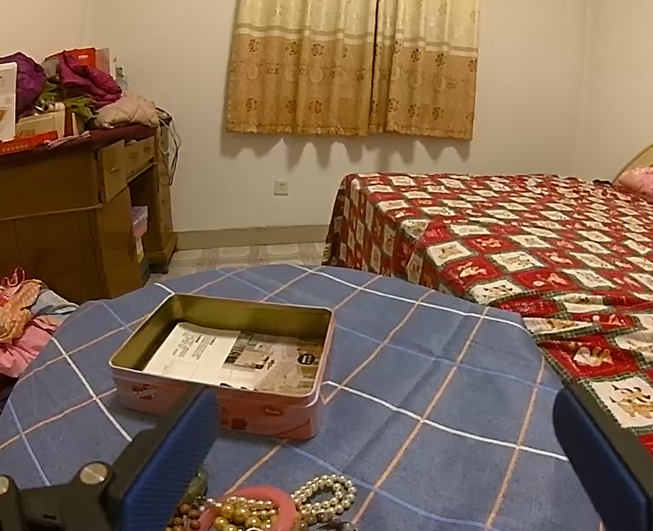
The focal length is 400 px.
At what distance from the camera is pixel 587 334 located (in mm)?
430

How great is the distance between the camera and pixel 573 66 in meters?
2.28

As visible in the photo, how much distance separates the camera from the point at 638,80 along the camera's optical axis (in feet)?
5.89

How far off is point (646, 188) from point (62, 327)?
2238mm

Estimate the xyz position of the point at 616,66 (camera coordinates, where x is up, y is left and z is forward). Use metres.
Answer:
(1.417, -1.944, 1.979)

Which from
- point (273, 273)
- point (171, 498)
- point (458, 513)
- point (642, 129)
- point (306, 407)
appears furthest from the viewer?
point (642, 129)

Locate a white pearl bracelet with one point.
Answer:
(327, 492)

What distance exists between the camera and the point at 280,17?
1.92 metres

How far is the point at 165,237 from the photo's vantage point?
2056mm

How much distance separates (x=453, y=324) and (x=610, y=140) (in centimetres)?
261.9

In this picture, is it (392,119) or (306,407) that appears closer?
(306,407)

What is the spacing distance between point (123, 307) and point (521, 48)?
109.28 inches

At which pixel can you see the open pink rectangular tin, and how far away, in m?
(226, 364), 0.406 m

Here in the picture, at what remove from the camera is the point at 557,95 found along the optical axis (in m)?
2.35

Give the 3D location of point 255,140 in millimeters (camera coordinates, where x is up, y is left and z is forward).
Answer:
(721, 425, 2224)

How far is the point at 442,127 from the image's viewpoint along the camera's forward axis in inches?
90.82

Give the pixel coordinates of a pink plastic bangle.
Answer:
[245, 526]

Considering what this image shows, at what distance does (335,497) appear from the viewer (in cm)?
25.6

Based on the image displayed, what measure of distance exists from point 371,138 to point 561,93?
149.6 cm

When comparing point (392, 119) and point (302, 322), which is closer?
point (302, 322)
